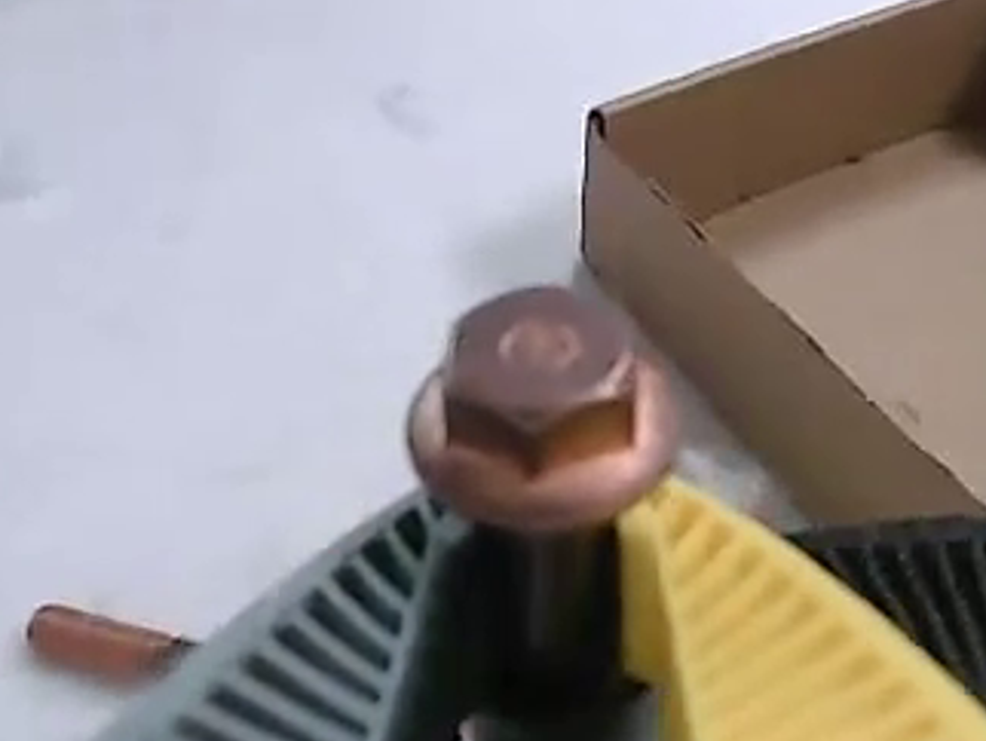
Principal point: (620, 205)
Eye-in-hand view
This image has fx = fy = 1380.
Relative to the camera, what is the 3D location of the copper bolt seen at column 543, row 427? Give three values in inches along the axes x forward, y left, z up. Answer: (4.0, 0.2, -0.6)
